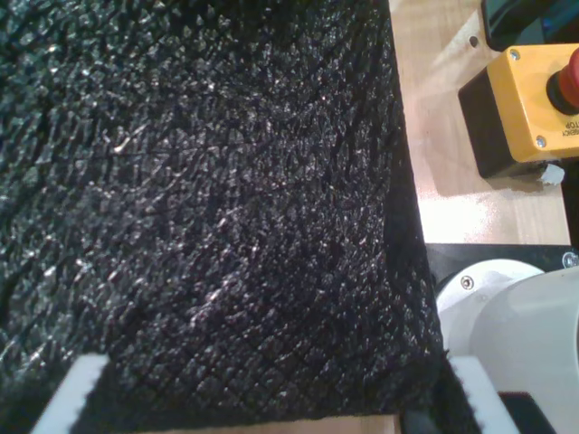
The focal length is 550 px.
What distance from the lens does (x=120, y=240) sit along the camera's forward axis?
8.47 inches

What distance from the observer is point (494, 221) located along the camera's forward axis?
367 mm

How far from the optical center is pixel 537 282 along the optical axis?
288 mm

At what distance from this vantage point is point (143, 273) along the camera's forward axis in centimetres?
21.4

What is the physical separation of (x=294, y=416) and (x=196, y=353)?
0.150 feet

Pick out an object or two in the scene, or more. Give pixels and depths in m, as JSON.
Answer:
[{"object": "yellow emergency-stop box", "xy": [529, 95], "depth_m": 0.331}]

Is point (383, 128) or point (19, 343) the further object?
point (383, 128)

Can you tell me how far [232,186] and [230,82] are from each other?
5.2 cm

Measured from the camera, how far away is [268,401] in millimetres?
214

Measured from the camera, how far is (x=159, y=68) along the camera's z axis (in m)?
0.247

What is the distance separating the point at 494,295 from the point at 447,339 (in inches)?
1.51

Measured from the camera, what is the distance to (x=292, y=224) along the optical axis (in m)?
0.236

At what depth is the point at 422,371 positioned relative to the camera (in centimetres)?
23.5

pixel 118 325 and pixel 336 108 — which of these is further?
pixel 336 108

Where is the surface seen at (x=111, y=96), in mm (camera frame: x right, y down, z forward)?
(-76, -53, 236)

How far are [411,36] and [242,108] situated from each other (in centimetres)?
18.7

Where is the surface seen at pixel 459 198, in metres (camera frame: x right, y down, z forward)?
(0.111, -0.015, 0.364)

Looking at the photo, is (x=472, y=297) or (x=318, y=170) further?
(x=472, y=297)
